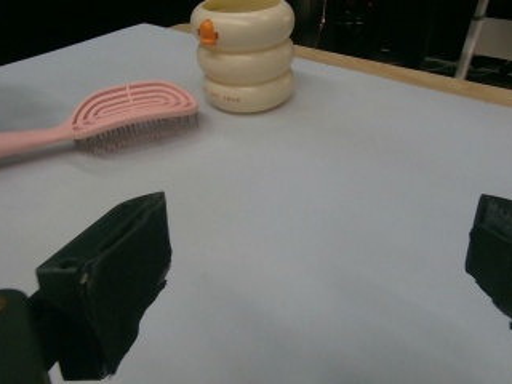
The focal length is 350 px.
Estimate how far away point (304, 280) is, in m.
0.210
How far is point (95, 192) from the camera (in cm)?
27.9
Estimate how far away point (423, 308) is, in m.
0.194
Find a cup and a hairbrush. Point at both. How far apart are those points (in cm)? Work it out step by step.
Cup: pixel (244, 55), depth ≈ 32.7 cm
Hairbrush: pixel (116, 112), depth ≈ 31.4 cm
Difference across the image ≈ 12.8 cm
Depth difference = 32.7 - 31.4 = 1.3 cm
Total distance = √(difference across the image² + depth difference²) = √(12.8² + 1.3²) = 12.9 cm
